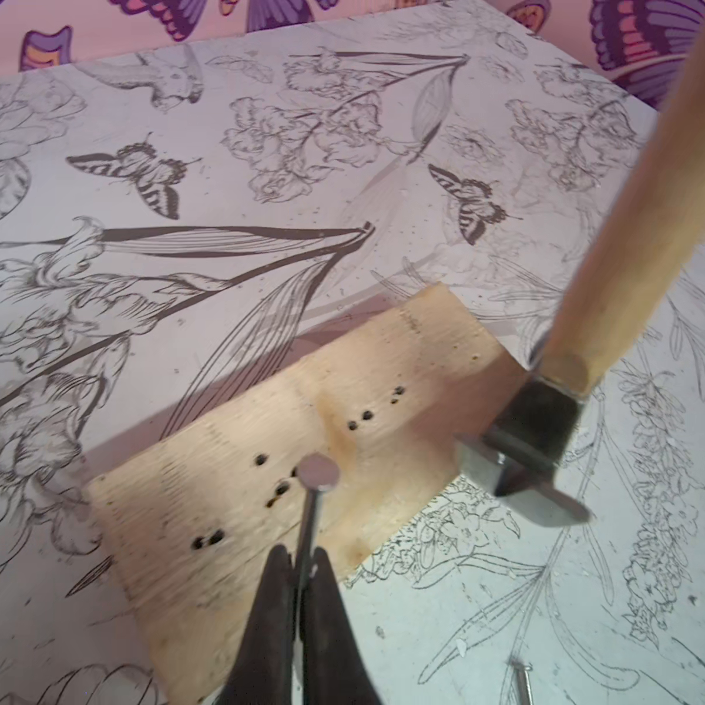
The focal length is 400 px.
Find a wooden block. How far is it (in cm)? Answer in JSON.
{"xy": [195, 488], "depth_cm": 15.3}
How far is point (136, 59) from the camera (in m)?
0.370
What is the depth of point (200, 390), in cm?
21.6
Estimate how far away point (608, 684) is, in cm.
17.5
